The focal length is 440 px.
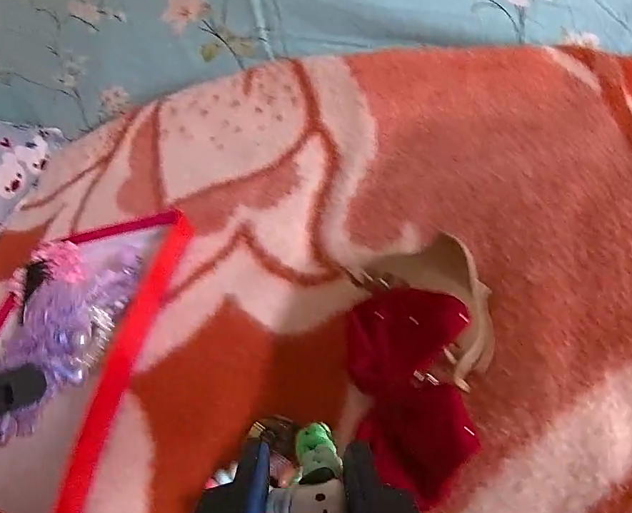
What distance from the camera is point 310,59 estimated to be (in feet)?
1.443

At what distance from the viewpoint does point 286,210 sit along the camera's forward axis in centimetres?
38.8

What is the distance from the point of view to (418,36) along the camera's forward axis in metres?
0.431

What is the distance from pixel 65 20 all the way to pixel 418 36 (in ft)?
1.487

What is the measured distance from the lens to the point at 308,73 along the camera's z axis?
43.4 centimetres

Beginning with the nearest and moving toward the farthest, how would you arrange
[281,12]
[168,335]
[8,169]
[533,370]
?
1. [533,370]
2. [168,335]
3. [281,12]
4. [8,169]

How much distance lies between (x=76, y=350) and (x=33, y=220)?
46.9 cm

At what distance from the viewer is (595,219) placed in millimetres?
255

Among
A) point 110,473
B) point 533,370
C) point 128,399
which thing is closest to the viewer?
point 533,370

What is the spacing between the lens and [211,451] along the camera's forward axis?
248 millimetres

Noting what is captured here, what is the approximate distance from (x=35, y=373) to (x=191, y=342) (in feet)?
0.471

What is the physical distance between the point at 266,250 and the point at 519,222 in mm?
200

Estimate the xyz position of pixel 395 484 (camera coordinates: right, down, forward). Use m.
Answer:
(0.038, 0.103, 0.180)

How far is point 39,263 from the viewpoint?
0.370 meters

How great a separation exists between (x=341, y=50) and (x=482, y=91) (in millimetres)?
168

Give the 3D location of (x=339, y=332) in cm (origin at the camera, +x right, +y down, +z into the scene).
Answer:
(1.6, 5.1, 29.3)

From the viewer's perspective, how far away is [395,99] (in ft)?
1.341

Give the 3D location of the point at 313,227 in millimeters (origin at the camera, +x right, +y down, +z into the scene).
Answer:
(-2, -25, 374)

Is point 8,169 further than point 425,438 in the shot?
Yes

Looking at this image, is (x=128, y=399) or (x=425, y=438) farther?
(x=128, y=399)

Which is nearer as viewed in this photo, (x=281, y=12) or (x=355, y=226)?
(x=355, y=226)

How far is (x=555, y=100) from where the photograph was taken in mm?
361

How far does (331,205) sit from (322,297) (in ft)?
0.311
